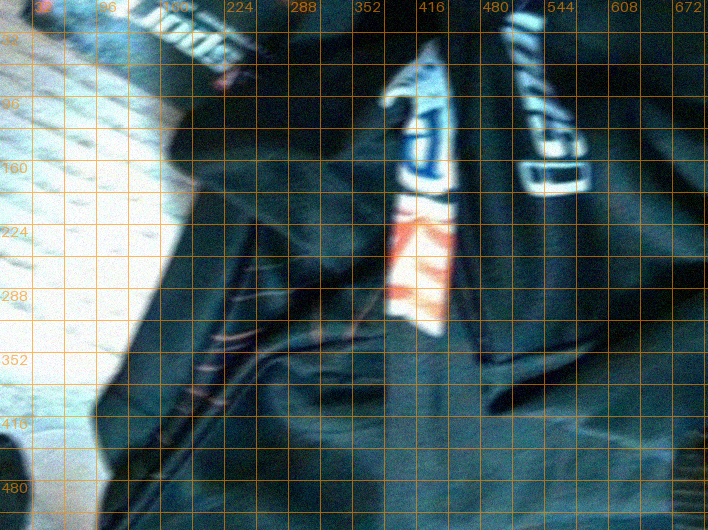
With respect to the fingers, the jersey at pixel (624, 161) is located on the right.
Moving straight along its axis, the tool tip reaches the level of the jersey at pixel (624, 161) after 2.5 inches.
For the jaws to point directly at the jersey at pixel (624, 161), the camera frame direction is up.
